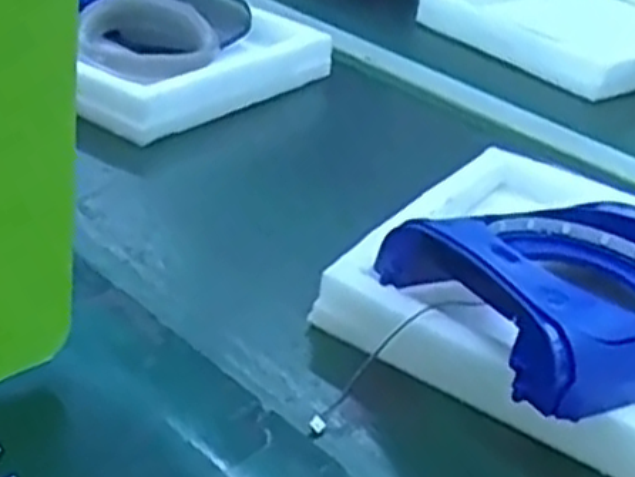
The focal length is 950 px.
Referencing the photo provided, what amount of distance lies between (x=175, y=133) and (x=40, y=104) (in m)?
0.516

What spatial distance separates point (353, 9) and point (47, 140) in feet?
2.958

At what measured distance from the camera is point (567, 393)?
0.506 m

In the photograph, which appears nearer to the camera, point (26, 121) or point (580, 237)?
point (26, 121)

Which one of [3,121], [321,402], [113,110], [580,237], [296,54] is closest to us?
[3,121]

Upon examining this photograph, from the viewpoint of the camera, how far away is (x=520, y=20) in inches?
46.28

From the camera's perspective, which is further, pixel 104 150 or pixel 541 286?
pixel 104 150

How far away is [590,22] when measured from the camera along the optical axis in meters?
1.198

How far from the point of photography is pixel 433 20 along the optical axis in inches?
45.53

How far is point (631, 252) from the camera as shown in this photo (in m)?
0.643

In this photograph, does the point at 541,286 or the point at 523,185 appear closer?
the point at 541,286

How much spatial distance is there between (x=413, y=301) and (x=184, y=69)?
0.368m

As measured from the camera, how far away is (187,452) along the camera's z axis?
19.74 inches

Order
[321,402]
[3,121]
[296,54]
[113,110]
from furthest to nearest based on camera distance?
[296,54] → [113,110] → [321,402] → [3,121]

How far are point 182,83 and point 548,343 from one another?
17.15 inches

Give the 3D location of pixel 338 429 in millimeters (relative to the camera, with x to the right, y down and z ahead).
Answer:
(12, 110, 545)

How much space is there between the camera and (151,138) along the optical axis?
2.646 feet

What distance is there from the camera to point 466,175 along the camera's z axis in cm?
74.9

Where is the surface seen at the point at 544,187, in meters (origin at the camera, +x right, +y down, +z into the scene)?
(0.189, -0.043, 0.794)

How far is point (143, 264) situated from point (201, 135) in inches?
9.51

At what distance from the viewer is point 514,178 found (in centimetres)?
78.2

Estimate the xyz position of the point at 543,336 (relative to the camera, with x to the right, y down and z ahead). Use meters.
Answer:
(0.122, 0.053, 0.515)

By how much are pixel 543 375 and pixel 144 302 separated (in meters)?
0.265
